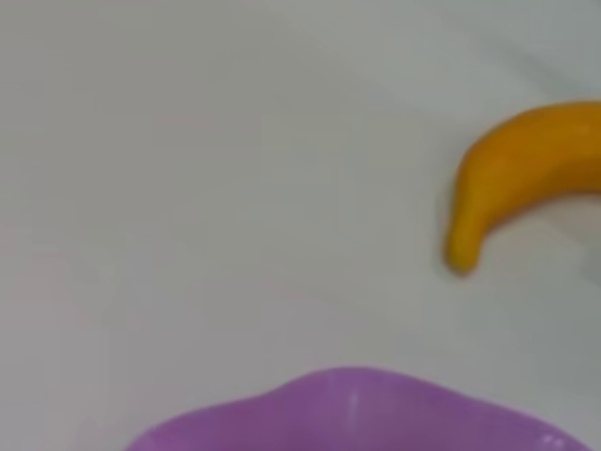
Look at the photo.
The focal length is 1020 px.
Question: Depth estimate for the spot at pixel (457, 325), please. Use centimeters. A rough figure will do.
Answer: 41 centimeters

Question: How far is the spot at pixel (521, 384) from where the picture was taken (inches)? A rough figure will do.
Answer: 16 inches

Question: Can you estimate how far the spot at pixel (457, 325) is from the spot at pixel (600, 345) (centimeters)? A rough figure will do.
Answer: 6 centimeters

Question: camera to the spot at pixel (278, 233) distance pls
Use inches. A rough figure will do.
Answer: 17 inches

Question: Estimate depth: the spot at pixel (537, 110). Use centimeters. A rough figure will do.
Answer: 46 centimeters

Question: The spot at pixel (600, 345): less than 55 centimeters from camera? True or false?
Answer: true

